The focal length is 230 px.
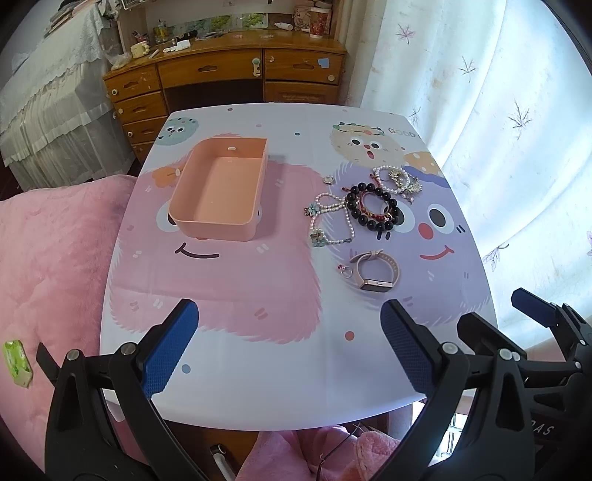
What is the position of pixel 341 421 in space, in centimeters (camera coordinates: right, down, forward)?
(6.4, 23.5, 20.3)

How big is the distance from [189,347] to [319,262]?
0.683 ft

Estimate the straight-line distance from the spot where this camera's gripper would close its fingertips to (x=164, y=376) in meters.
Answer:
0.08

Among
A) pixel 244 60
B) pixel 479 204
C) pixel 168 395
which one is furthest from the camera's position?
pixel 244 60

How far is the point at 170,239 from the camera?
31.4cm

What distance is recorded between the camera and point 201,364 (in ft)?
0.76

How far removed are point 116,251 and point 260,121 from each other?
400 mm

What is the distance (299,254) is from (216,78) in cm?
92.9

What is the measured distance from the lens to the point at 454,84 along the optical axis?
0.32m

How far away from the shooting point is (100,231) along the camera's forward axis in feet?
1.53

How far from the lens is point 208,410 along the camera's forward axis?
20.2cm

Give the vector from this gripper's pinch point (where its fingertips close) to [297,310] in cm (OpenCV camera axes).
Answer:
(0.9, 6.4, 14.6)

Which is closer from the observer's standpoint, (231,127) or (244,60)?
(231,127)

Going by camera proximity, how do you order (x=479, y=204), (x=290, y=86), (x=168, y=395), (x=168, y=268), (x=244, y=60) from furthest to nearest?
1. (x=290, y=86)
2. (x=244, y=60)
3. (x=479, y=204)
4. (x=168, y=268)
5. (x=168, y=395)

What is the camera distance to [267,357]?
9.64 inches

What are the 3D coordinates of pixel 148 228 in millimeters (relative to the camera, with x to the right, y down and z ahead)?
(-231, -6, 321)

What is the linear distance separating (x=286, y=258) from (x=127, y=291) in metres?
0.25

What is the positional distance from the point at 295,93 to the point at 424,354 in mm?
1076

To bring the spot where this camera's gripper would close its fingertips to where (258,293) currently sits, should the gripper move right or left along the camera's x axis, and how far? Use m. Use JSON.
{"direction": "left", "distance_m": 0.041}

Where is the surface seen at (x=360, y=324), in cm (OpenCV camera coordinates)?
(9.1, 12.0, 27.0)

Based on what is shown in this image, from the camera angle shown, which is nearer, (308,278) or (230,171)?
(308,278)

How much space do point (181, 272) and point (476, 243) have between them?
0.53 metres

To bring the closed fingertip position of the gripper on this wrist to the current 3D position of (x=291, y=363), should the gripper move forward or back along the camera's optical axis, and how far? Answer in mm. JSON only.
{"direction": "forward", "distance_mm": 111}

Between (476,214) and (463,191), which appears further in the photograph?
(463,191)

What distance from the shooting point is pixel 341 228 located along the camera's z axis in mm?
341

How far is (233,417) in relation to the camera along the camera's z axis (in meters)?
0.20

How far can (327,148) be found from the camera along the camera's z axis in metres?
0.43
